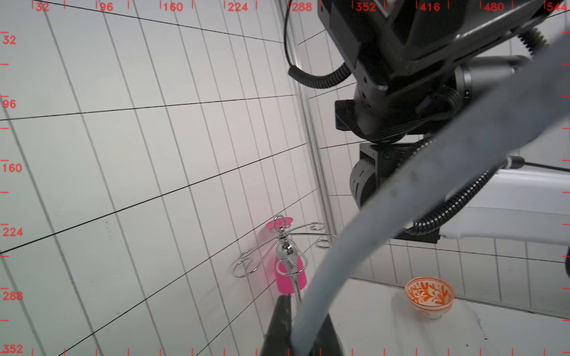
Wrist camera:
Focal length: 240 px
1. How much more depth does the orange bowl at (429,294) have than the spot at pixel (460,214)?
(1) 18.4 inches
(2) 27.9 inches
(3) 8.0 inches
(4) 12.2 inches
(1) 18.4 inches
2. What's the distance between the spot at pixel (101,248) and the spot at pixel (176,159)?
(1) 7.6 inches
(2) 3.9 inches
(1) 7.6 inches
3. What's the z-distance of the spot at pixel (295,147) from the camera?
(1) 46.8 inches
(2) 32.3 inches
(2) 32.3 inches
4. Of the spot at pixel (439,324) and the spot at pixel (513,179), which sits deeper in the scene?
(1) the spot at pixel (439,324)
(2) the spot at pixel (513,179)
(1) the spot at pixel (439,324)
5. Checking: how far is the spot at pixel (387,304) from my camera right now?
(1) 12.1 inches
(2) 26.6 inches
(2) 26.6 inches
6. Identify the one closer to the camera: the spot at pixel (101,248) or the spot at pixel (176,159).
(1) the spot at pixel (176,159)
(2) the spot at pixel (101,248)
(2) the spot at pixel (101,248)
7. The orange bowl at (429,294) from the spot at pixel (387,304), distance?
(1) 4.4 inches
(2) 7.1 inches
(1) 4.4 inches
